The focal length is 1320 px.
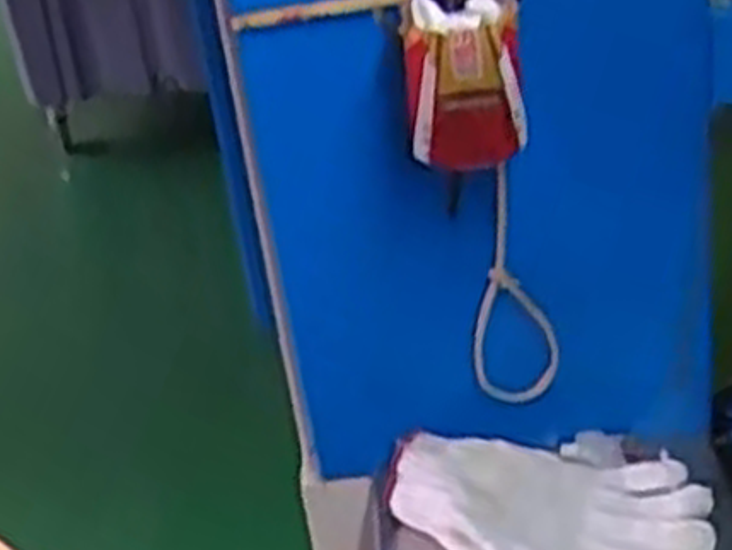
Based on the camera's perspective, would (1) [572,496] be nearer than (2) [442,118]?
No

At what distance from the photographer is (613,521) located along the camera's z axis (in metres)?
0.823

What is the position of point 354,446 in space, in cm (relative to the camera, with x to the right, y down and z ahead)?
(-0.8, 12.0, 92.4)

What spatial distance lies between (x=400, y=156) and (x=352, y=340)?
145 mm

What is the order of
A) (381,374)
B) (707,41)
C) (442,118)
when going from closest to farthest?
1. (442,118)
2. (707,41)
3. (381,374)

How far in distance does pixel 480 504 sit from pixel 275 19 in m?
0.323

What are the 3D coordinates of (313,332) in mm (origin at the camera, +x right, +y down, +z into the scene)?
(-36, 39, 900)

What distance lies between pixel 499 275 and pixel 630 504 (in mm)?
168

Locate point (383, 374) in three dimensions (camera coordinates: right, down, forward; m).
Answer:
(0.012, 0.068, 0.901)

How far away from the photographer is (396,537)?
0.877 meters

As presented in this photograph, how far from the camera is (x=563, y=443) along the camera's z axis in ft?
2.924

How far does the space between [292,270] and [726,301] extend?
0.361 m

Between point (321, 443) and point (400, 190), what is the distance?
0.201 metres

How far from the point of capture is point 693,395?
110.4cm

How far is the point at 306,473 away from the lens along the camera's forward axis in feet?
3.111

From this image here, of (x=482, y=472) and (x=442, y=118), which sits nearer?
(x=442, y=118)

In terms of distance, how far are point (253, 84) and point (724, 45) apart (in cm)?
29.2

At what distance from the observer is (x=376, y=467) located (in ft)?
3.041

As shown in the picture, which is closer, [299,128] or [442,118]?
[442,118]

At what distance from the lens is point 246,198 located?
88.1cm

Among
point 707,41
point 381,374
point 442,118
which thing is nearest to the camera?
point 442,118

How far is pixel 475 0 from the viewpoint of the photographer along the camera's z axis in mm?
738

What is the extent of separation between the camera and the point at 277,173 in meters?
0.843
